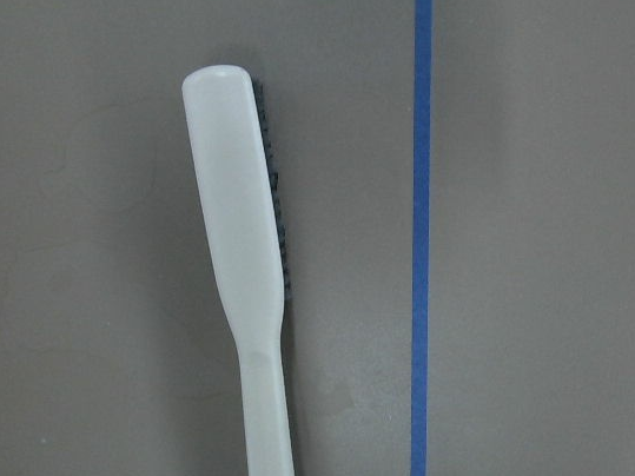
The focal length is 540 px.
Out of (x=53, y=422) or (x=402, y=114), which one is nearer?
(x=402, y=114)

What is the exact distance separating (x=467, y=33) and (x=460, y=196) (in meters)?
0.096

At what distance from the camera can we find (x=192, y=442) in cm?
36.4

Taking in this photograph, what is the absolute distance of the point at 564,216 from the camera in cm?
33.1

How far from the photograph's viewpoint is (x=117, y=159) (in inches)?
13.82

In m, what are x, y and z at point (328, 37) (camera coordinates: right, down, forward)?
(0.006, -0.122, 0.333)

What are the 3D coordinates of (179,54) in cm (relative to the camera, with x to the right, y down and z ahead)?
(-8.6, -11.4, 34.2)

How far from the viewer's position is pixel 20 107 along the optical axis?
0.353 meters

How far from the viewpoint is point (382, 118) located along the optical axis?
33.5 centimetres

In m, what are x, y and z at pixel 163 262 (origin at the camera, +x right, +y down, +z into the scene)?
(-0.100, 0.016, 0.355)

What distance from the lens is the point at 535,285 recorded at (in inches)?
13.24

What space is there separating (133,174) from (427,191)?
0.612 ft

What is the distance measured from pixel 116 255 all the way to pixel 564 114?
29.3cm

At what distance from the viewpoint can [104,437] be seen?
0.369m

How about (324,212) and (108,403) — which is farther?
(108,403)

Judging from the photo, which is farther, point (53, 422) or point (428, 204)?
point (53, 422)

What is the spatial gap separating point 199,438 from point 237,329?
0.110 meters

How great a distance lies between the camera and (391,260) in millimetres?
342

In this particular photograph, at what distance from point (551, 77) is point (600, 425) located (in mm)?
219

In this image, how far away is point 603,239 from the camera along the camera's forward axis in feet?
1.084

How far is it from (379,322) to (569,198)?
13.8 cm
